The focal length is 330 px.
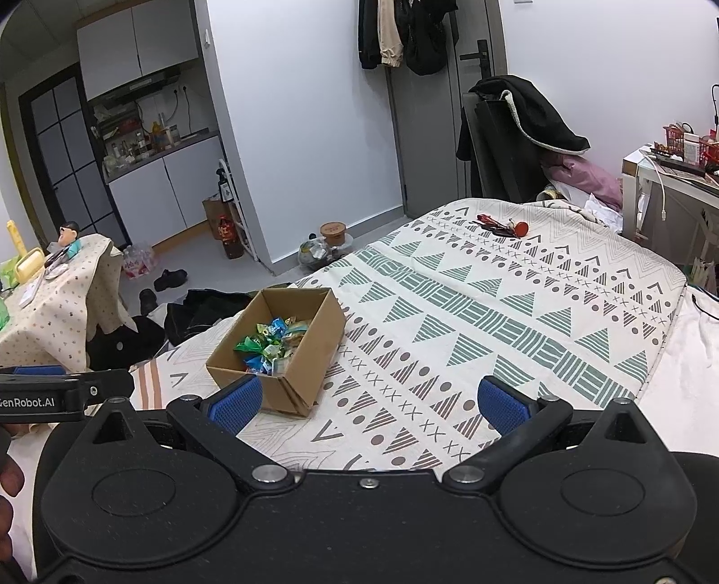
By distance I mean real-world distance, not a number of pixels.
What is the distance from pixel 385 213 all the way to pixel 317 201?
0.487 metres

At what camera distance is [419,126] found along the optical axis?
1.679 metres

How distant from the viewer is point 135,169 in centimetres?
198.0

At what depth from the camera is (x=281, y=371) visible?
0.486 metres

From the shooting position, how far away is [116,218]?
2.372 m

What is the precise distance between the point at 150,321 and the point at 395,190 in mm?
1596

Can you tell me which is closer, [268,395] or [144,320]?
[268,395]

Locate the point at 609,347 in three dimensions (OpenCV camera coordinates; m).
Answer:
(0.399, 0.087, 0.451)

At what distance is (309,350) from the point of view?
48.5 cm

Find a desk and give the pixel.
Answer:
(668, 180)

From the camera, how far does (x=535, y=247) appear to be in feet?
2.408

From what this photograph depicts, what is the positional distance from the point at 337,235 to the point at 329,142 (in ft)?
1.663

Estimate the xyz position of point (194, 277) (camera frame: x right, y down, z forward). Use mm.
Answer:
(-1100, -108, 1914)

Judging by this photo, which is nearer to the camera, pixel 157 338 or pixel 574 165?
pixel 574 165

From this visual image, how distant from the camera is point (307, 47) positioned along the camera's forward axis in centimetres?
130.4

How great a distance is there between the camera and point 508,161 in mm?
889

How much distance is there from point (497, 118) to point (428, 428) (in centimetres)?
90.7

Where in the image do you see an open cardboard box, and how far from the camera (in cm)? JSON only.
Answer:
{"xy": [309, 360], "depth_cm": 48.2}

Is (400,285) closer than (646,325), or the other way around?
(646,325)
